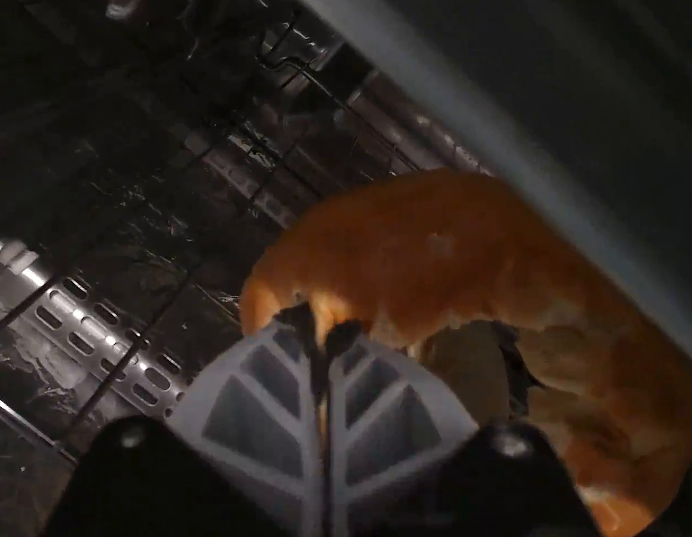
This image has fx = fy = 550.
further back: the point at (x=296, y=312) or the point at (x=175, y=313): the point at (x=175, y=313)
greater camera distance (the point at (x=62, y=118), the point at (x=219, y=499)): the point at (x=62, y=118)
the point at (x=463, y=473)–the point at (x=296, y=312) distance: 5 cm
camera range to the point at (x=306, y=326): 11 cm
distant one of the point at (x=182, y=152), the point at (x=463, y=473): the point at (x=182, y=152)
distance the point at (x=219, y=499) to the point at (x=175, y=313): 16 cm
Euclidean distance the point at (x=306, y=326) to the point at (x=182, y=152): 21 cm
